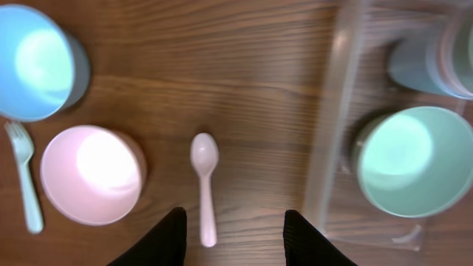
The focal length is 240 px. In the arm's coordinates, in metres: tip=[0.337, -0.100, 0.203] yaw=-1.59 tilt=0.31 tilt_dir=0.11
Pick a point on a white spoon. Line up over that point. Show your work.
White spoon: at (204, 150)
Spot straight below the gripper: (243, 135)
Offset right in the picture ~ -0.049 m
Offset up in the picture ~ -0.018 m
Picture right, in the arm's axes = (cos(yaw), sin(yaw)) = (cos(-1.59), sin(-1.59)) = (-0.019, -1.000)
Picture up, in the arm's axes = (-sin(yaw), cos(yaw)) = (1.000, -0.019)
Move = offset right * picture right + offset up * picture up = -0.049 * (-0.019, -1.000) + (-0.018) * (1.000, -0.019) = (-0.017, 0.049) m
Target = tip + move = (0.337, -0.100) + (-0.017, 0.049) = (0.320, -0.051) m
Distance to move = sqrt((-0.017)**2 + 0.049**2) = 0.052 m
Already lined up (within 0.02 m)? 0.052 >= 0.02, so no
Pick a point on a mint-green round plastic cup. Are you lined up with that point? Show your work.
Mint-green round plastic cup: at (414, 148)
Spot straight below the gripper: (243, 135)
Offset right in the picture ~ 0.207 m
Offset up in the picture ~ -0.012 m
Picture right, in the arm's axes = (cos(yaw), sin(yaw)) = (cos(-1.59), sin(-1.59)) = (-0.019, -1.000)
Picture up, in the arm's axes = (-sin(yaw), cos(yaw)) = (1.000, -0.019)
Move = offset right * picture right + offset up * picture up = 0.207 * (-0.019, -1.000) + (-0.012) * (1.000, -0.019) = (-0.016, -0.207) m
Target = tip + move = (0.337, -0.100) + (-0.016, -0.207) = (0.321, -0.307) m
Distance to move = sqrt((-0.016)**2 + (-0.207)**2) = 0.208 m
Lined up (within 0.02 m)? 0.208 >= 0.02, so no
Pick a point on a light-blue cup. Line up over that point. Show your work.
Light-blue cup: at (45, 66)
Spot straight below the gripper: (243, 135)
Offset right in the picture ~ -0.251 m
Offset up in the picture ~ 0.084 m
Picture right, in the arm's axes = (cos(yaw), sin(yaw)) = (cos(-1.59), sin(-1.59)) = (-0.019, -1.000)
Picture up, in the arm's axes = (-sin(yaw), cos(yaw)) = (1.000, -0.019)
Move = offset right * picture right + offset up * picture up = -0.251 * (-0.019, -1.000) + 0.084 * (1.000, -0.019) = (0.089, 0.249) m
Target = tip + move = (0.337, -0.100) + (0.089, 0.249) = (0.426, 0.149) m
Distance to move = sqrt(0.089**2 + 0.249**2) = 0.264 m
Already lined up (within 0.02 m)? 0.264 >= 0.02, so no
